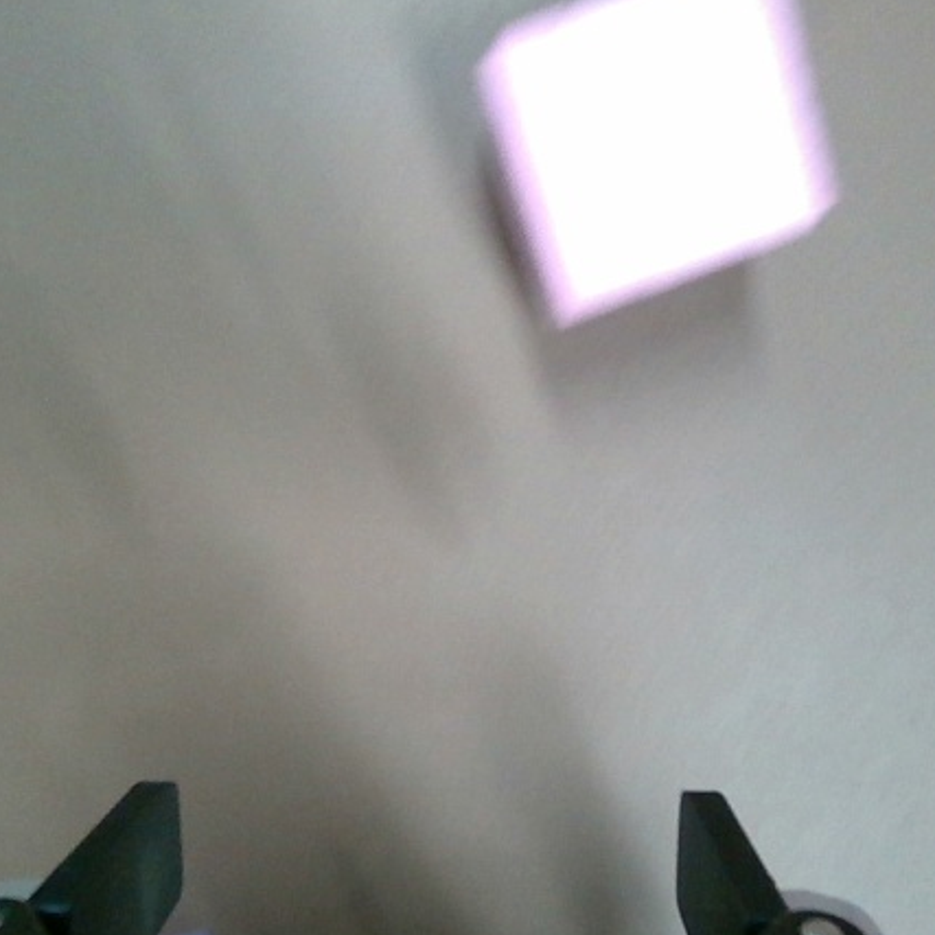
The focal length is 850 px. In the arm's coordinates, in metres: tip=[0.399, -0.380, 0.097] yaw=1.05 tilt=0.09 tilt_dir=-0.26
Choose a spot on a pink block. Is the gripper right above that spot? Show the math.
Pink block: pixel (649, 104)
Spot straight below the gripper: (443, 653)
Error right in the picture ≈ 0.048 m
Error up in the picture ≈ 0.144 m
Picture right, in the arm's axes = (cos(yaw), sin(yaw)) = (cos(1.05), sin(1.05)) = (0.498, 0.867)
Picture up, in the arm's axes = (-sin(yaw), cos(yaw)) = (-0.867, 0.498)
Move = error right * picture right + error up * picture up = 0.048 * (0.498, 0.867) + 0.144 * (-0.867, 0.498) = (-0.101, 0.113) m
Goal = tip + move = (0.399, -0.380) + (-0.101, 0.113) = (0.298, -0.267) m
Length of the move = sqrt((-0.101)^2 + 0.113^2) = 0.152 m
Lined up (within 0.02 m)? 0.152 >= 0.02, so no
